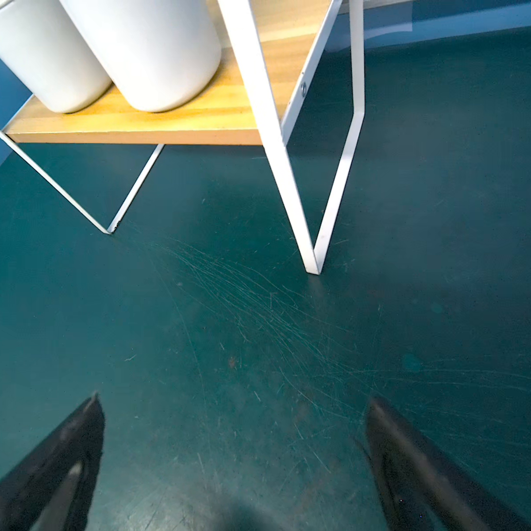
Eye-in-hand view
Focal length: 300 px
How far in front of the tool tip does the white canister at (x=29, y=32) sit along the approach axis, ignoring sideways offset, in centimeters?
19.0 cm.

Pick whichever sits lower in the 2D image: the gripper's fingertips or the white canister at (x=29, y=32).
The gripper's fingertips.

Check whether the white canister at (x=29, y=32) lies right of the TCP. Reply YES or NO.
NO.

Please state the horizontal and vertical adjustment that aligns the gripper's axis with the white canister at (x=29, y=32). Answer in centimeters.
Left by 14.3 cm; up by 12.3 cm.

